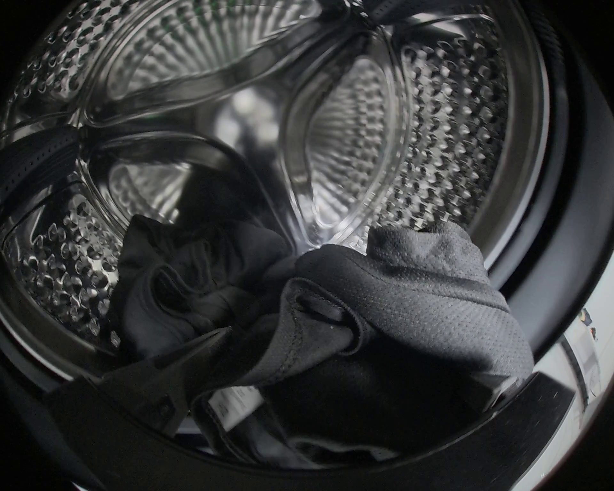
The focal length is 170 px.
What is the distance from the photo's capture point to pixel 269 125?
0.515 ft

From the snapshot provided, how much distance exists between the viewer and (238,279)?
16.7 centimetres

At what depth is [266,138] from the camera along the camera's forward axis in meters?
0.165

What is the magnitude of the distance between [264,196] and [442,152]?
26.0cm

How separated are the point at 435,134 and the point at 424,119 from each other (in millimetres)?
32

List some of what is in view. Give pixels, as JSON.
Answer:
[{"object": "drum", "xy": [358, 148]}]

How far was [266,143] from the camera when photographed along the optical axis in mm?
168

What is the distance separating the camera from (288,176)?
20.2 centimetres

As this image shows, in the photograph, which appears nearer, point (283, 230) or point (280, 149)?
point (280, 149)

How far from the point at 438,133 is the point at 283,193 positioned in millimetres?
245

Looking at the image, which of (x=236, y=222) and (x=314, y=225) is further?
(x=314, y=225)

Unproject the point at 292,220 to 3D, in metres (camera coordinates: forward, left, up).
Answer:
(0.247, 0.020, 0.037)

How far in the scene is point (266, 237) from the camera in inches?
7.94

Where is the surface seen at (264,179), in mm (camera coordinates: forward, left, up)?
(193, 51, 80)

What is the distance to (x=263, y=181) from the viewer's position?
195mm

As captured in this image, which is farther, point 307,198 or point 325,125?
point 307,198

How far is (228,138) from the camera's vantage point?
15.5cm

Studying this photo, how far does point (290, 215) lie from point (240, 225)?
0.077 metres
